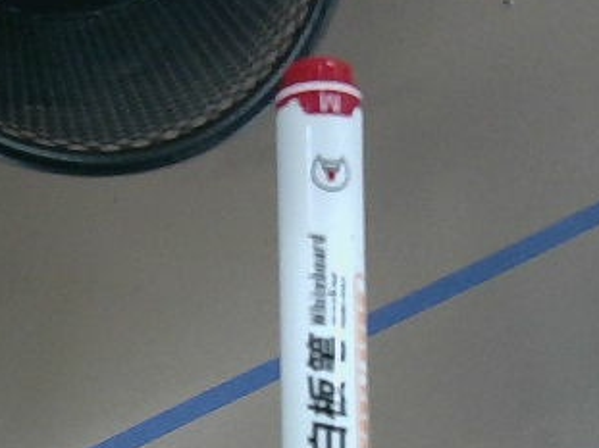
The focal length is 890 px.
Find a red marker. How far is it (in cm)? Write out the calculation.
Location: (326, 408)
Opposite edges: (285, 431), (369, 430)
Apparent size = √((369 − 285)² + (431 − 430)²) = 84 px
Physical size ≈ 1.4 cm
Distance = focal length × physical size / apparent size = 890 × 1.4 / 84 = 14.8 cm
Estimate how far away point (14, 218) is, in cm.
28.7
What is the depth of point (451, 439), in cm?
39.4
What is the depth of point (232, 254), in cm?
31.5
